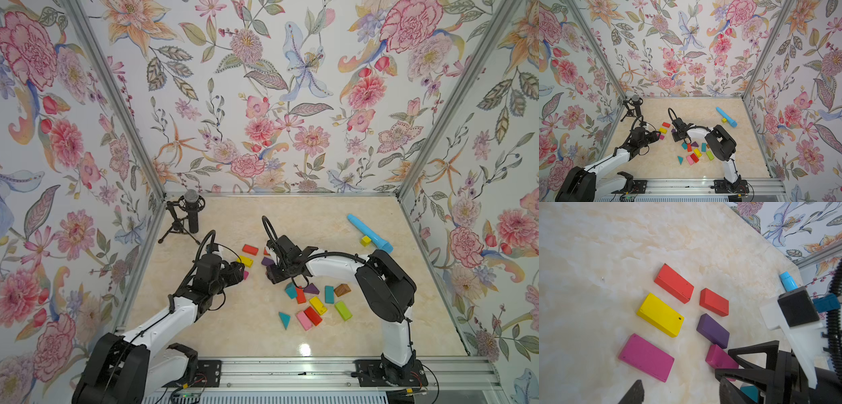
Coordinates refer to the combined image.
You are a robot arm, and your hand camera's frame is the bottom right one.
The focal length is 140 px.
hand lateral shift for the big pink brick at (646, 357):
Left 4 cm
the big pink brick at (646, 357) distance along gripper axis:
5 cm
